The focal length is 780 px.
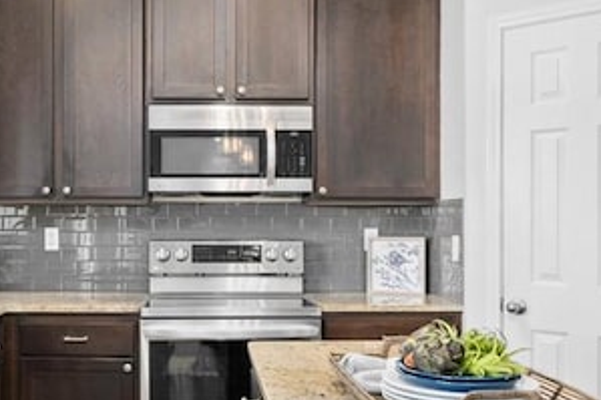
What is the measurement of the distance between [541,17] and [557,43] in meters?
0.13

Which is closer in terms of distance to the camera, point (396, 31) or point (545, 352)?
point (545, 352)

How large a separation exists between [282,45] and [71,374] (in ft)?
5.92

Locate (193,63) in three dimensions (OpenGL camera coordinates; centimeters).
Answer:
(-51, 64, -369)

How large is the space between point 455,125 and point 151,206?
5.11ft

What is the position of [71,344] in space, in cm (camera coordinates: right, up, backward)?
(-101, -64, -334)

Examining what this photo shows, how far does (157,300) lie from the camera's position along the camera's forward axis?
367 cm

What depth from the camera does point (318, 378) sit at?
5.84ft

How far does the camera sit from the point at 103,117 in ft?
12.2

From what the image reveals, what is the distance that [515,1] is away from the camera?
11.2 feet

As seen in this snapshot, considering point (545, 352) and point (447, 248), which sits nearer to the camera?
point (545, 352)

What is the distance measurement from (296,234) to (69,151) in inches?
48.8

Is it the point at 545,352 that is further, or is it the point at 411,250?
the point at 411,250

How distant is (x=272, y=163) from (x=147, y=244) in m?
0.84

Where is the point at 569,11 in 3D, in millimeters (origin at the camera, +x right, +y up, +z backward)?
(1047, 740, -3262)

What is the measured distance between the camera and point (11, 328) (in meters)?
3.30

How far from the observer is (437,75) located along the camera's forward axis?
12.9 ft

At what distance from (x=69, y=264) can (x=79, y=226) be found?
208 mm

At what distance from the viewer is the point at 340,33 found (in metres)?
3.89

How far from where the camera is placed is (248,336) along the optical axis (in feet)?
11.0

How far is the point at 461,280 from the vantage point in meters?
3.68
